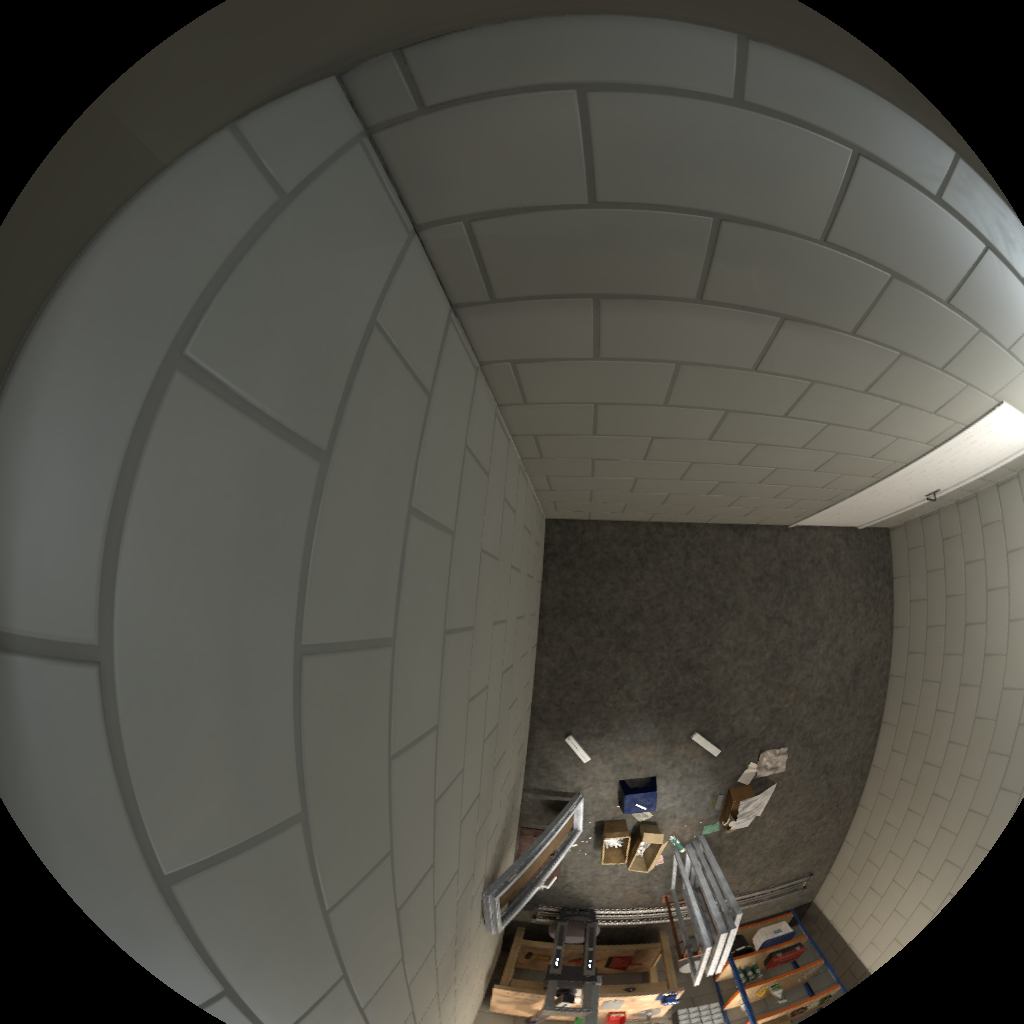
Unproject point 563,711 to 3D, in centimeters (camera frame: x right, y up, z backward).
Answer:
(36.8, -142.6, -223.3)

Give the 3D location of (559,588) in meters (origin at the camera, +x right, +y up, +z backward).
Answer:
(0.340, -0.547, -2.473)

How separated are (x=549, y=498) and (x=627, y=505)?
0.49 meters

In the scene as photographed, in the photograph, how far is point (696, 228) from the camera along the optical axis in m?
0.42

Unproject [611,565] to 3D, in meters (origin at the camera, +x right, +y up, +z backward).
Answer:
(0.712, -0.383, -2.442)

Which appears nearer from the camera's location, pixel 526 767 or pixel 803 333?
pixel 803 333

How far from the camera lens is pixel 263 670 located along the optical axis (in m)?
0.27

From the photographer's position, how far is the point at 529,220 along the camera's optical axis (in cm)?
47.2

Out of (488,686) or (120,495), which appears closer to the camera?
(120,495)

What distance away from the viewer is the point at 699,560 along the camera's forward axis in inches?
91.21

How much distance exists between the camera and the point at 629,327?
715 mm

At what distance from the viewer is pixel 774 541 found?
221.5cm

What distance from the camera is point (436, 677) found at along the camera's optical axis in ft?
2.28

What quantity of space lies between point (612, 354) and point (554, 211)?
1.413 ft

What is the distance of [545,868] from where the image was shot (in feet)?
4.77

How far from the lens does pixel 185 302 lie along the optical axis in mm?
159

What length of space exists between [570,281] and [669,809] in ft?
10.50

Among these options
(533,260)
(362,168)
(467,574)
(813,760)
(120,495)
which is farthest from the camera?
(813,760)

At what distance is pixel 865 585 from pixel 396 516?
140.18 inches

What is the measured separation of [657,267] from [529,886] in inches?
112.44

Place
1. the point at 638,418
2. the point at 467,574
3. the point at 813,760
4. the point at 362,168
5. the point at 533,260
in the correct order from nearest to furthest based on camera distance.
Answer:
the point at 362,168 → the point at 533,260 → the point at 467,574 → the point at 638,418 → the point at 813,760

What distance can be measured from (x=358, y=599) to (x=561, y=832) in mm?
2575

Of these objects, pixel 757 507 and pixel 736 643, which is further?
pixel 736 643
